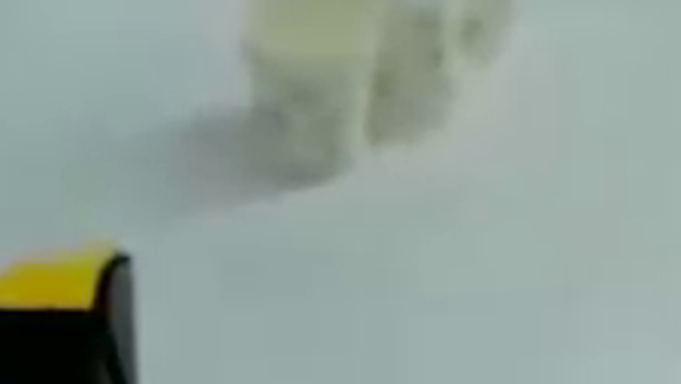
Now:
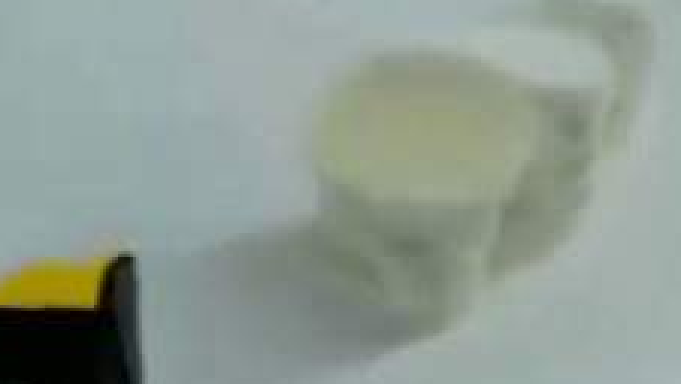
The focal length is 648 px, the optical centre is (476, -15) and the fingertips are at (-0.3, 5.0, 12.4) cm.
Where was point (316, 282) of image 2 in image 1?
[244, 147]
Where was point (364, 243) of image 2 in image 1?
[273, 98]
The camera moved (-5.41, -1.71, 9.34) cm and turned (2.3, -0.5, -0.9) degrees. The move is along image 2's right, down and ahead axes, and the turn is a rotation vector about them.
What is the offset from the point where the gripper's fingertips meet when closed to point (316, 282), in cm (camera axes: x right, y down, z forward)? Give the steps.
Same point in image 1: (244, 147)
Lens distortion: too large to triangulate
Depth ≈ 22.6 cm
Right of the camera ≈ -6.2 cm
Down from the camera ≈ 11.5 cm
From the fingertips = (right, down, depth) - fingertips = (-6.2, 11.5, 22.6) - (-0.3, 5.0, 12.4) = (-5.9, 6.5, 10.2) cm
Between the fingers? no
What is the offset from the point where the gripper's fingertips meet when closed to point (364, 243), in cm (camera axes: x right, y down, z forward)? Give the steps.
Same point in image 1: (273, 98)
Lens distortion: too large to triangulate
Depth ≈ 18.8 cm
Right of the camera ≈ -3.5 cm
Down from the camera ≈ 8.0 cm
From the fingertips = (right, down, depth) - fingertips = (-3.5, 8.0, 18.8) - (-0.3, 5.0, 12.4) = (-3.2, 3.0, 6.4) cm
Between the fingers? no
